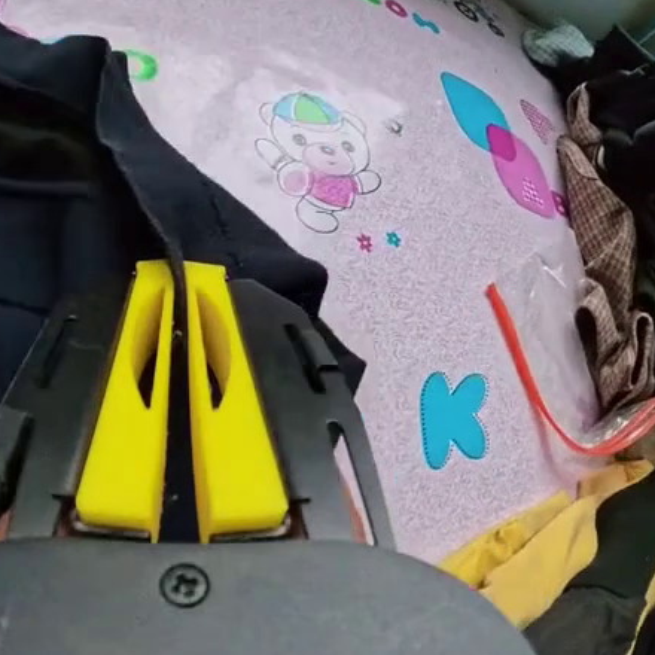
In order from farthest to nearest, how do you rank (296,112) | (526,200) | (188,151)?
(526,200), (296,112), (188,151)

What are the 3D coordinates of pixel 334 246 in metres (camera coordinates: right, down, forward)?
(0.007, -0.069, 0.363)

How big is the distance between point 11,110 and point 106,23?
17.1 centimetres

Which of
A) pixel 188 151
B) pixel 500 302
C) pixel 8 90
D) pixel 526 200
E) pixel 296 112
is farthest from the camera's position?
pixel 526 200

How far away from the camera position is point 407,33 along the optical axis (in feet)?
1.786

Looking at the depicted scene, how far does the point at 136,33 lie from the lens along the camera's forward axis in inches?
12.17

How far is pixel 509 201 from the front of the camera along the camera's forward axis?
54.0 cm

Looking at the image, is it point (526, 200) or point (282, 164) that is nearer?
point (282, 164)

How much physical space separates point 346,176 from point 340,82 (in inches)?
5.24

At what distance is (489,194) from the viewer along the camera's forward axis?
51.6 cm

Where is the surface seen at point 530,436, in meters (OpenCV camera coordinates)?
(0.232, 0.124, 0.455)

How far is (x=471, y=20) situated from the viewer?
2.296 ft

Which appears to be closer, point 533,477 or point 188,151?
point 188,151

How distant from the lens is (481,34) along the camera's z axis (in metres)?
0.696

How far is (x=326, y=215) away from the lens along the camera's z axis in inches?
14.47

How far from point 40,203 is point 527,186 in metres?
0.621

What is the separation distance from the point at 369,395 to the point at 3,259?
291mm

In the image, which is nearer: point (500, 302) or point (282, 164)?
point (282, 164)

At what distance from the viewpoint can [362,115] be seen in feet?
1.409

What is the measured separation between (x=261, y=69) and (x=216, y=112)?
0.296ft

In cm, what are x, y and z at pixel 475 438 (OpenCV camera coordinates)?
(14.7, 10.8, 40.4)

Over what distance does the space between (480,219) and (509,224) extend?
0.064 metres

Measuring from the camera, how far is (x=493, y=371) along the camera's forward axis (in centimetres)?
43.9
